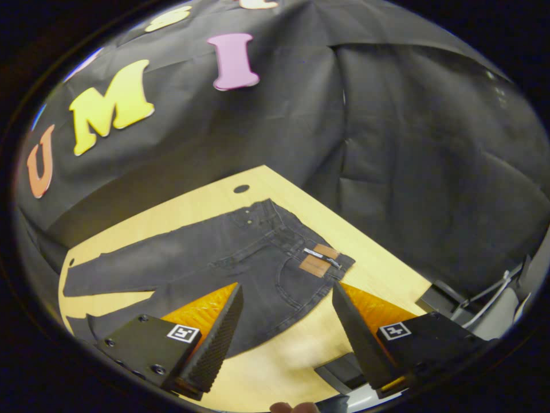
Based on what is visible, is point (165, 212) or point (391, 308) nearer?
point (391, 308)

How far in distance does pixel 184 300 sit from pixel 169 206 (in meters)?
0.441

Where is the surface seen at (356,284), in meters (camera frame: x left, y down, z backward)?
(-0.116, 0.127, -0.225)

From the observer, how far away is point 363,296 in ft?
0.340

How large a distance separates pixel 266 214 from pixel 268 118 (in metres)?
0.459

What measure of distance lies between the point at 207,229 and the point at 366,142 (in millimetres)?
770

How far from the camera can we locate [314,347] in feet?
0.498

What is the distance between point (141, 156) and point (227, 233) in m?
0.446

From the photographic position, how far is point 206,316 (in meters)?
0.086

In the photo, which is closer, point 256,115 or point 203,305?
point 203,305

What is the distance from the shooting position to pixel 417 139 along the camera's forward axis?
0.526 meters

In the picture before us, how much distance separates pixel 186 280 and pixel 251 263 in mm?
125

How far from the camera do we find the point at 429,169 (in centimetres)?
54.6

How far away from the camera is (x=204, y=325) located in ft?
0.250

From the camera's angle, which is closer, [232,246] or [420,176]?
[232,246]

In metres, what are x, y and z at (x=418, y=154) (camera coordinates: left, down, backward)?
(-0.584, -0.250, -0.557)

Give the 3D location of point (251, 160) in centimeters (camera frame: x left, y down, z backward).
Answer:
(9.3, -20.6, -70.3)

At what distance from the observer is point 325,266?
24.0 centimetres

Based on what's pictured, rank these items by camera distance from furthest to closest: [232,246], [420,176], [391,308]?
[420,176], [232,246], [391,308]

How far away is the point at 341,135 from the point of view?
758 millimetres

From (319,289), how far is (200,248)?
250 millimetres

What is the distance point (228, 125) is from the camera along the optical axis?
578 millimetres

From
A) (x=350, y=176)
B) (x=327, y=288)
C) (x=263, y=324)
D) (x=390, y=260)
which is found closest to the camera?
(x=263, y=324)
